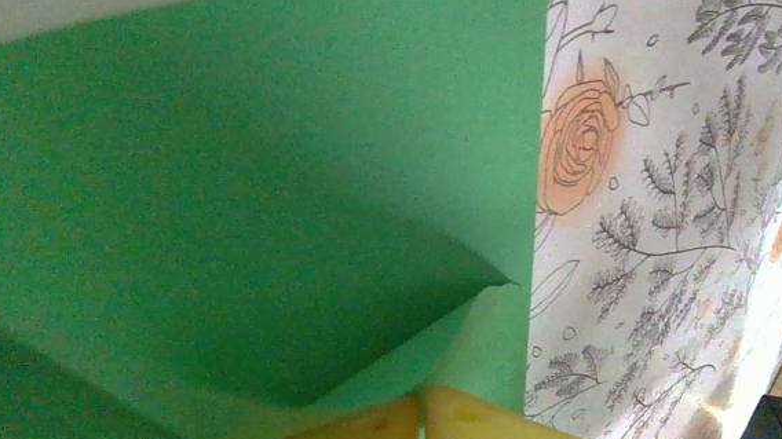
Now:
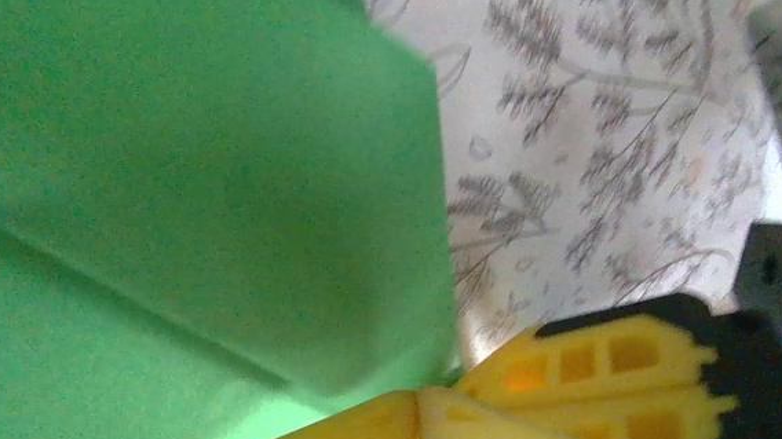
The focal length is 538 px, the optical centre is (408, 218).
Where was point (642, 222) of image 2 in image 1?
[662, 357]
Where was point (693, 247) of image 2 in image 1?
[691, 367]
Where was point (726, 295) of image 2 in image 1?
[706, 397]
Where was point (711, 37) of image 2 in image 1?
[736, 201]
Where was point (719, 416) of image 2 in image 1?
out of view
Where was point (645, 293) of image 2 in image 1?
[652, 412]
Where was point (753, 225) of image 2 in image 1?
[775, 395]
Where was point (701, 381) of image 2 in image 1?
out of view
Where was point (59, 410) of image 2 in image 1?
out of view
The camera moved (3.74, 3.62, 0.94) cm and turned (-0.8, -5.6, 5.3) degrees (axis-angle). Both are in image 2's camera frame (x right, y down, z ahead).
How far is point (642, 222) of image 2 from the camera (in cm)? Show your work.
Match in image 1: (662, 357)
Lens distortion: small
Without the rotation = (662, 357) rotated by (0.8, 5.6, -5.3) degrees = (741, 329)
Disparity in y = 329 - 222 = 107 px
Pixels from centre = 329 - 218 = 111 px
Depth = (focal length * move down - pixels from centre * move ahead) / disparity = (538 * 3.62 - 111 * 0.94) / 107 = (1947.56 - 104.34) / 107 = 1843.22 / 107 = 17.2 cm
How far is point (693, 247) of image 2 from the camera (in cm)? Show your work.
Match in image 1: (691, 367)
Lens distortion: small
Without the rotation = (691, 367) rotated by (0.8, 5.6, -5.3) degrees = (774, 337)
Disparity in y = 337 - 247 = 90 px
Pixels from centre = 337 - 218 = 119 px
Depth = (focal length * move down - pixels from centre * move ahead) / disparity = (538 * 3.62 - 119 * 0.94) / 90 = (1947.56 - 111.86) / 90 = 1835.7 / 90 = 20.4 cm
